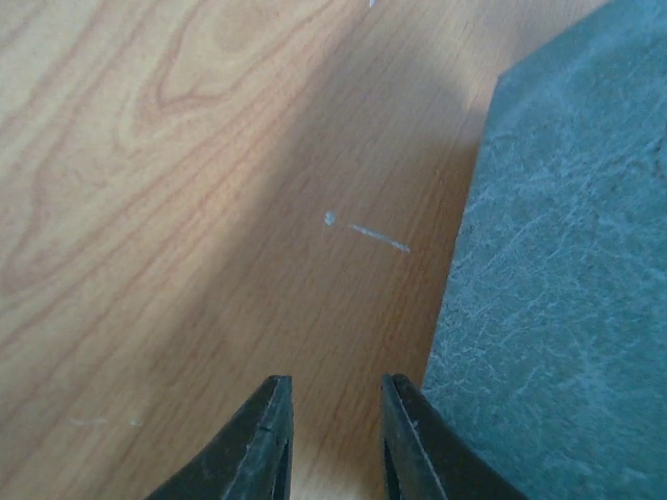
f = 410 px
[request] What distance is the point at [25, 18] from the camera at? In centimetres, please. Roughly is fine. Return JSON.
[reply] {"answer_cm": 11}
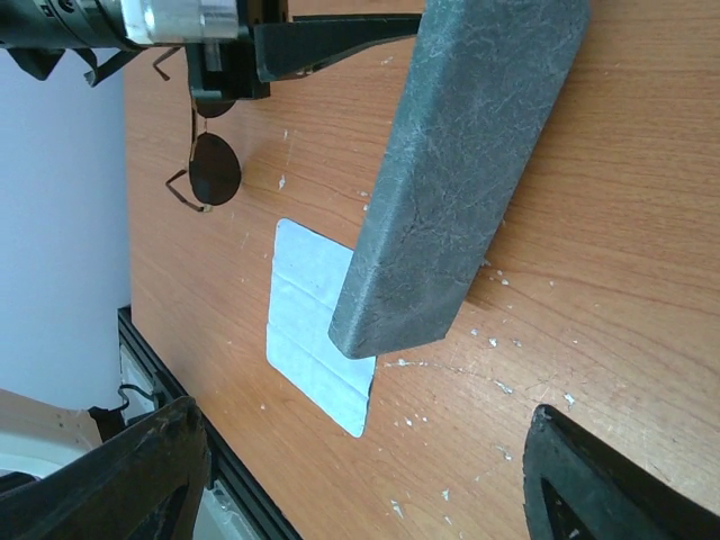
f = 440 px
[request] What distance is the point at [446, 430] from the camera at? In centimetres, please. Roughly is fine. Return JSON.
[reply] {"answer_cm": 27}
